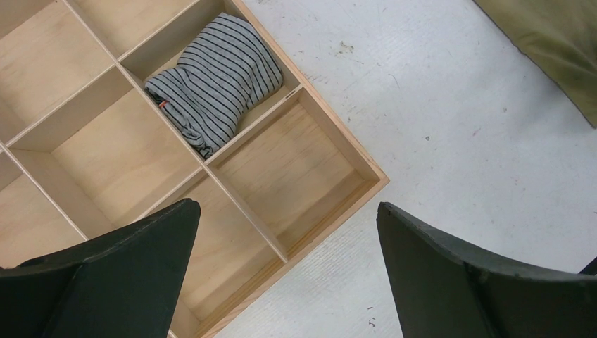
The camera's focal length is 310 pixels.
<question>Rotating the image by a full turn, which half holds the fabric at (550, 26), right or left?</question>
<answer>right</answer>
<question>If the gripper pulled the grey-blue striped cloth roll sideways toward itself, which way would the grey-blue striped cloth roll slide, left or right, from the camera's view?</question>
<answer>right</answer>
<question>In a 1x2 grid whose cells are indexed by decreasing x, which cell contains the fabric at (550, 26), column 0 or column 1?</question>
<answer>column 0</answer>
